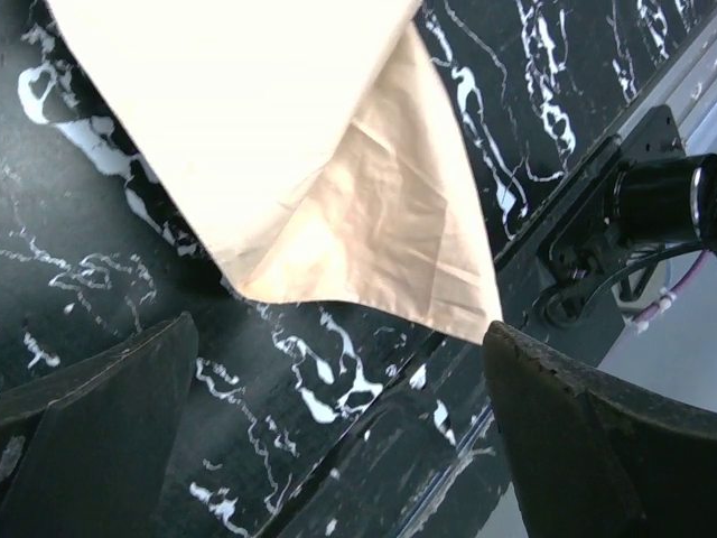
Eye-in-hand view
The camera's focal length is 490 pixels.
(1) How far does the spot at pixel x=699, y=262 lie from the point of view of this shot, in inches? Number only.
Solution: 18.0
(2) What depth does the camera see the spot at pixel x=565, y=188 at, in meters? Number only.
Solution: 0.351
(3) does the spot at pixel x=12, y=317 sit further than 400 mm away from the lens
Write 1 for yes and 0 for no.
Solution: 0
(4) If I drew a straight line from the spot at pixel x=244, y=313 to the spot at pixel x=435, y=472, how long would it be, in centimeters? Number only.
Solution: 15.9
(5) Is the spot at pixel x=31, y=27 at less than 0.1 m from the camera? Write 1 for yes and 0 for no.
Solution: 0
